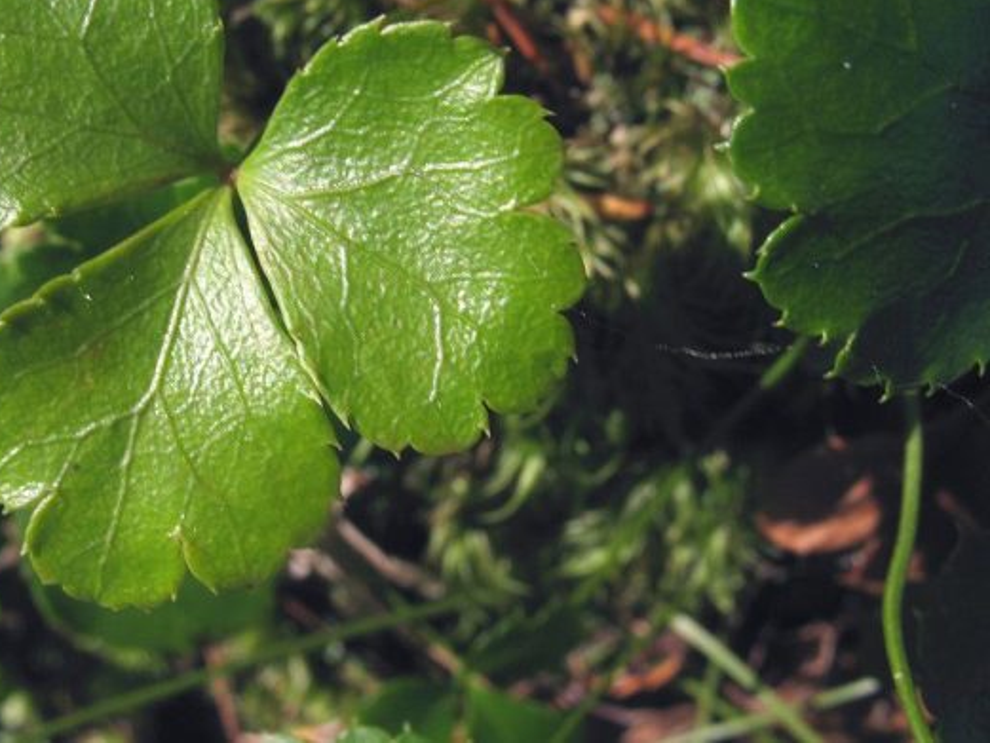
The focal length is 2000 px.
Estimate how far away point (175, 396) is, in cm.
9.1
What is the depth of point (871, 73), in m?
0.086
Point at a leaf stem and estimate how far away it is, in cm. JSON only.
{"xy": [242, 664], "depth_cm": 10.9}
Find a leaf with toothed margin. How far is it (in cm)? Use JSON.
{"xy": [413, 236], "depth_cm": 9.0}
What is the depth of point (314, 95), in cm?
9.2
